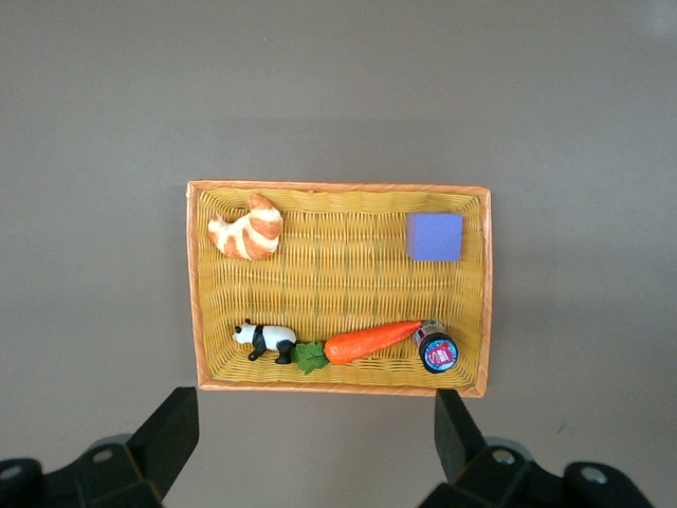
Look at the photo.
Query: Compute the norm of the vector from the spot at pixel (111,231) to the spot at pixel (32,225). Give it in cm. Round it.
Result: 12 cm
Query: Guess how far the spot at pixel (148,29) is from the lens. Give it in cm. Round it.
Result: 57 cm
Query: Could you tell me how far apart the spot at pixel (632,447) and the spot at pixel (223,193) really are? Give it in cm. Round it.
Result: 72 cm
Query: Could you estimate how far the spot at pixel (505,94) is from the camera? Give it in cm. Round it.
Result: 57 cm
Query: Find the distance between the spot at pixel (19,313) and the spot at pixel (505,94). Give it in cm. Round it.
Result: 79 cm
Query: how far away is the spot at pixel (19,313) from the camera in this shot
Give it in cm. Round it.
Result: 62 cm
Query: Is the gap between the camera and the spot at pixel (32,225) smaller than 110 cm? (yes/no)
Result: yes
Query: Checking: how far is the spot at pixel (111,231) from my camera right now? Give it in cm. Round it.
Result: 60 cm
